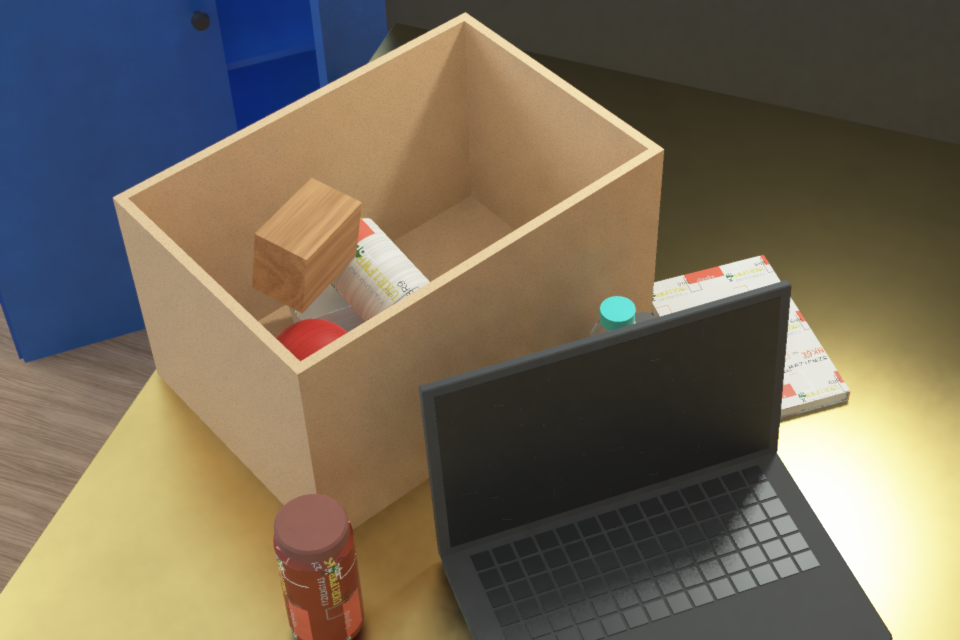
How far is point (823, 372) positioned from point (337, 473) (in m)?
0.46

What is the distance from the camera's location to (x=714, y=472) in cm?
139.1

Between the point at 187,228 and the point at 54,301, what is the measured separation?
4.253 ft

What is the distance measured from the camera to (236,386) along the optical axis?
1332 mm

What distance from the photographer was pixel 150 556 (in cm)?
136.0

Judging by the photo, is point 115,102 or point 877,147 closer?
point 877,147

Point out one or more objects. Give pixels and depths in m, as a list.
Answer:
- jar (318, 568): 1.209 m

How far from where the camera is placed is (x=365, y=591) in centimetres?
133.1

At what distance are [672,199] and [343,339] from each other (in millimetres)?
534

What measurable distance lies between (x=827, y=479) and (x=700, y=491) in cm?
11.5

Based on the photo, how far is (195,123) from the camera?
2.48 meters

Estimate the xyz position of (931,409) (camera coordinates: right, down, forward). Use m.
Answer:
(0.403, 0.080, 1.449)

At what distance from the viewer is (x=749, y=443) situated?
54.50 inches

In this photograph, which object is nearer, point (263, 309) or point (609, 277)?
point (609, 277)

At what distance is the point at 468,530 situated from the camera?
52.30 inches

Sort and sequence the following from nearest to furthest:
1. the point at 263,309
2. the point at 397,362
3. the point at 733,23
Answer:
the point at 397,362 → the point at 263,309 → the point at 733,23

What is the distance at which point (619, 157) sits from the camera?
140.7 centimetres

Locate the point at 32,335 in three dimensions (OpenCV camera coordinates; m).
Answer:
(-0.733, 0.025, 2.659)
